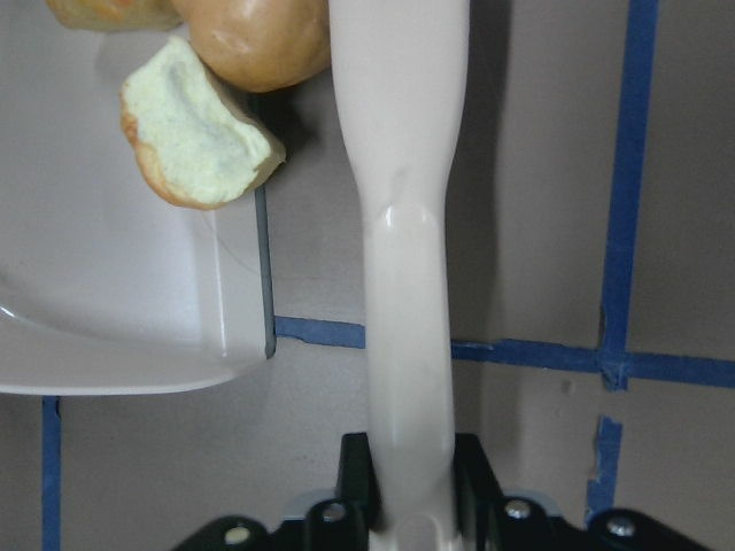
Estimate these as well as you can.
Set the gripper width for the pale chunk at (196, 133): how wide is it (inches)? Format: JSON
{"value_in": 2.3}

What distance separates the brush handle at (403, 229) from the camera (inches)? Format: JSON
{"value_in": 5.5}

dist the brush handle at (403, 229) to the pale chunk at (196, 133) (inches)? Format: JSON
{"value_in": 3.6}

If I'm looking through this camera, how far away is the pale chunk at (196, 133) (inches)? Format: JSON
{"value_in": 7.4}

